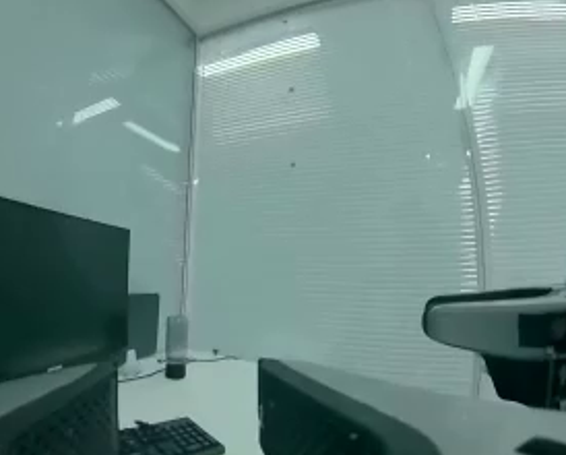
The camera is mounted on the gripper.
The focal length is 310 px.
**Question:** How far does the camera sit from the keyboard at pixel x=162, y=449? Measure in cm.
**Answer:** 46.4

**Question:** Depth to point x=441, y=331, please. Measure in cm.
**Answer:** 18.6

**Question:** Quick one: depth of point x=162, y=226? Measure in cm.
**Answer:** 122.3

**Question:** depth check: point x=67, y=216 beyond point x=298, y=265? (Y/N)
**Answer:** N.

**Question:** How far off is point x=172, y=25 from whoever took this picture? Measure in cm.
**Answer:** 131.9

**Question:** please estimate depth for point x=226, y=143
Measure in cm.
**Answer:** 141.8

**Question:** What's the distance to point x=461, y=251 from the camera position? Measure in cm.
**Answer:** 110.6

